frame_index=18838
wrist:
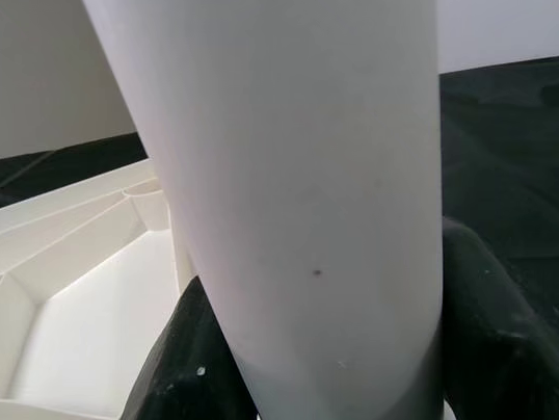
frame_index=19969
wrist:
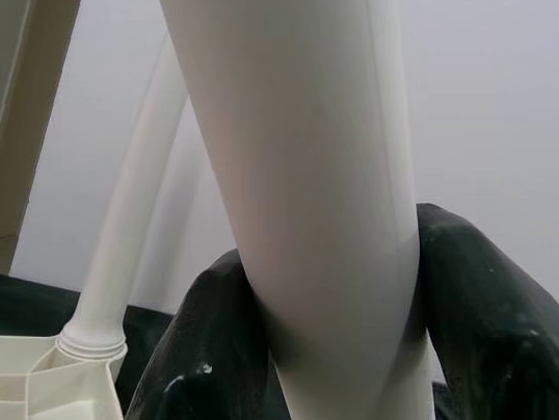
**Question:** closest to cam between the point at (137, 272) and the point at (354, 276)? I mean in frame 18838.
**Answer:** The point at (354, 276).

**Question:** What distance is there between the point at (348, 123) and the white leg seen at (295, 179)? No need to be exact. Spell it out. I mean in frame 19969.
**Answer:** One centimetre.

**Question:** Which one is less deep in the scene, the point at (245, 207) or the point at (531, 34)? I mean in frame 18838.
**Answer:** The point at (245, 207).

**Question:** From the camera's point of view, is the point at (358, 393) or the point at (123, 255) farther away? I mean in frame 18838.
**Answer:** The point at (123, 255).

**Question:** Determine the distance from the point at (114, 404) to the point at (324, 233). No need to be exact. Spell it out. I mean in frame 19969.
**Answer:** Thirty-six centimetres.

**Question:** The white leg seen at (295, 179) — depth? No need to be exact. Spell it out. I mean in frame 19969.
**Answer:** Six centimetres.

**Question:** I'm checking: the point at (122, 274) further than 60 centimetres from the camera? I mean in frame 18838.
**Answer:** No.

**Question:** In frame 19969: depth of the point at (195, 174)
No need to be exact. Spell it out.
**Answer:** Fifty-two centimetres.

